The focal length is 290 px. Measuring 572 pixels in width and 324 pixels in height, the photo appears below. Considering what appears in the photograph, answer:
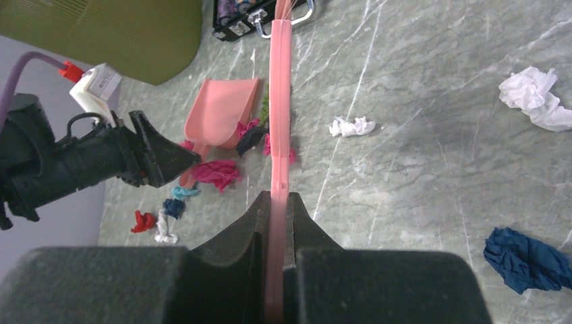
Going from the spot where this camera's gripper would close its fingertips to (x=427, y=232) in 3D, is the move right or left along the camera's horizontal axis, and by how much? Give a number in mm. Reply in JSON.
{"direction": "right", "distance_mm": 143}

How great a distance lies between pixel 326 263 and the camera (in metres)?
0.04

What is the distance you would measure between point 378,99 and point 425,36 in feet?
0.28

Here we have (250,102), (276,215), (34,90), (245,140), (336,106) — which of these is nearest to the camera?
(276,215)

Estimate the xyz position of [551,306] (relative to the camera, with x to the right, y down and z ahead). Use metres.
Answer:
(0.207, 0.116, 0.231)

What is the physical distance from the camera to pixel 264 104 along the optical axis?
454 mm

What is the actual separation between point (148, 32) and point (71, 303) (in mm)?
595

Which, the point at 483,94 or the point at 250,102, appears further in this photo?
the point at 250,102

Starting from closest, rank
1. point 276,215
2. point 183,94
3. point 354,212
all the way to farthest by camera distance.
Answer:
point 276,215 → point 354,212 → point 183,94

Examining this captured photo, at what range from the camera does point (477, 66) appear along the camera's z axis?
293 millimetres

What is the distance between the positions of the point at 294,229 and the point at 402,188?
0.828 ft

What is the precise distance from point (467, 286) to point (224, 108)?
51.3cm

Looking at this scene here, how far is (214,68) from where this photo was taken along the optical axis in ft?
1.83

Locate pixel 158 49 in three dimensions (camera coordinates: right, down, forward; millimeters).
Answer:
(-254, -212, 556)

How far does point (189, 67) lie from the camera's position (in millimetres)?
610

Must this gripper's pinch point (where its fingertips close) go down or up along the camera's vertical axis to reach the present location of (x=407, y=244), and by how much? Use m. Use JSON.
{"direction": "down", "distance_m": 0.067}

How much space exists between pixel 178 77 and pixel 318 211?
0.45m

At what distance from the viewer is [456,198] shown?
0.929ft

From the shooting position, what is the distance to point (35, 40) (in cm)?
46.6

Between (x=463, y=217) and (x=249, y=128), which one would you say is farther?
(x=249, y=128)

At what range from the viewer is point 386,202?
321 mm

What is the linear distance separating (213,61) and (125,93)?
14.23 inches

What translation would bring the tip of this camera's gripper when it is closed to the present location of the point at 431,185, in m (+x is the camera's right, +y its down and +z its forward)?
(0.149, 0.007, 0.149)

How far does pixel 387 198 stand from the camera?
0.32m

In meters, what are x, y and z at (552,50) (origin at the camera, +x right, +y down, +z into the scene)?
(0.234, -0.099, 0.260)

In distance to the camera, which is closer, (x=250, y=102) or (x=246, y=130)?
(x=246, y=130)

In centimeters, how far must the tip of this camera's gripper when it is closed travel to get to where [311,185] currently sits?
23.7
